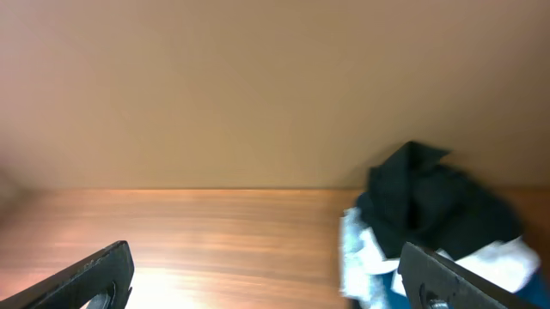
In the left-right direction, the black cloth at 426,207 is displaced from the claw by 22.2 centimeters right.
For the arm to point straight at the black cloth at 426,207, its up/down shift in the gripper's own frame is 16.7 centimeters down.
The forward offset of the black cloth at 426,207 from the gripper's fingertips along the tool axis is 26.4 centimeters.
